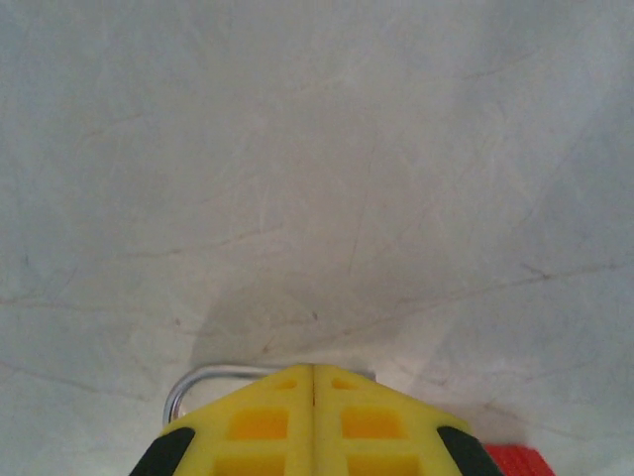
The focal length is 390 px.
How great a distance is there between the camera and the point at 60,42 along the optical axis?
92 mm

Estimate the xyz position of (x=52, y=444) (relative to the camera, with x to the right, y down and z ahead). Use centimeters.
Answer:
(-7.7, 6.1, 11.4)

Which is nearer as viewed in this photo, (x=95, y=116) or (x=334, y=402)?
(x=334, y=402)

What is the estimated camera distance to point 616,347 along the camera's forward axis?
10.4cm

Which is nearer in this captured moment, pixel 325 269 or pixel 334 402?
pixel 334 402

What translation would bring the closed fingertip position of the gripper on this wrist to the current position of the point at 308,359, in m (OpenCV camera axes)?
(-0.002, -0.002, 0.014)

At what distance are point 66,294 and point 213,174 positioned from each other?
53 mm

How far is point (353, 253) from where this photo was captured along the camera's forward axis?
0.329ft

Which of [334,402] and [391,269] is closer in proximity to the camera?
[334,402]

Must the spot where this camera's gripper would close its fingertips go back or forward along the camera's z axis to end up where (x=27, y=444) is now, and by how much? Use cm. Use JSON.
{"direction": "forward", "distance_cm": 2.1}

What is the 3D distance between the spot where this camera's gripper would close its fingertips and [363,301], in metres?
0.025

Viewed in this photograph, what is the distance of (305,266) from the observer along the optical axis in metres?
0.101

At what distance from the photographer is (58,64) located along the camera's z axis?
0.304ft

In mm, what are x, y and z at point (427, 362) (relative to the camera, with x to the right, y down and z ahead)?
(32, 34, 106)

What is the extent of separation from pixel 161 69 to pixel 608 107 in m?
0.107

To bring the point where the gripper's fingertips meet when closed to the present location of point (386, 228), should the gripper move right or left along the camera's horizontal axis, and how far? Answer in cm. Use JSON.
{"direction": "right", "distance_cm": 1.8}

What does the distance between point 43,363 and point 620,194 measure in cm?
16.0

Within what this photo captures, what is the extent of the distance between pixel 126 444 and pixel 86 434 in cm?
1.2

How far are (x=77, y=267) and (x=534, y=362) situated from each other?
4.95 inches

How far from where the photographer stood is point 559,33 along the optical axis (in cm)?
8.9

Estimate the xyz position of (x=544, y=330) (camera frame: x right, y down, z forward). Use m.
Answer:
(0.062, 0.024, 0.103)

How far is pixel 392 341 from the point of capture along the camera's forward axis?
10.5 centimetres

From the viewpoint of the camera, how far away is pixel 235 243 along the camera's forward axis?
10.0 centimetres

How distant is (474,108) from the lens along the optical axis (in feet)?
0.304
